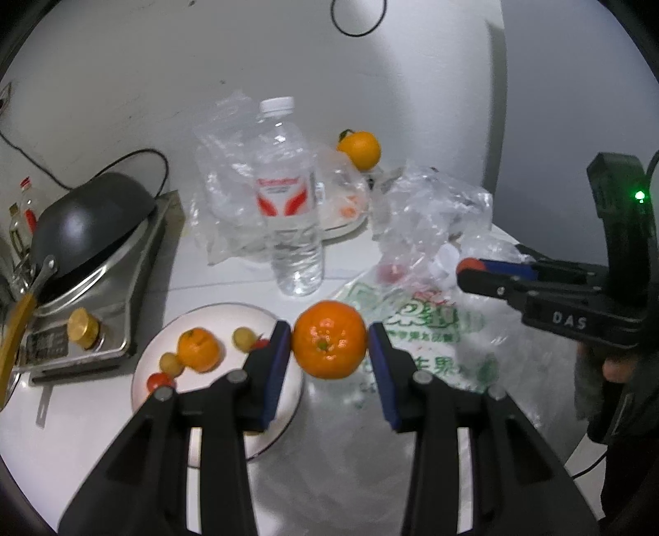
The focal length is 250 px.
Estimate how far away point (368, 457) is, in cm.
15.6
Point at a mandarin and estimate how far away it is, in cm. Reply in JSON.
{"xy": [330, 345], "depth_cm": 10.9}
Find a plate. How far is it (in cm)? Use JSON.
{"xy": [214, 320], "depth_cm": 25.5}
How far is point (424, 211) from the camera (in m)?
0.272
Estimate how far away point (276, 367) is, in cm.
8.9
